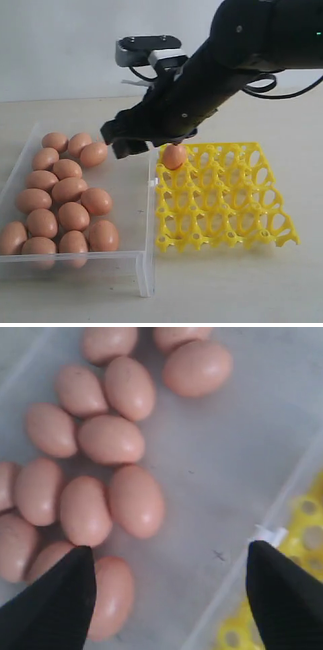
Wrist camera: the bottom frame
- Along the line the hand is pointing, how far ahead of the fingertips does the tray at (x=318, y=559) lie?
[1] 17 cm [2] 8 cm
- 2
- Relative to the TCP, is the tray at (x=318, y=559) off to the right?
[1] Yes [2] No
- 1
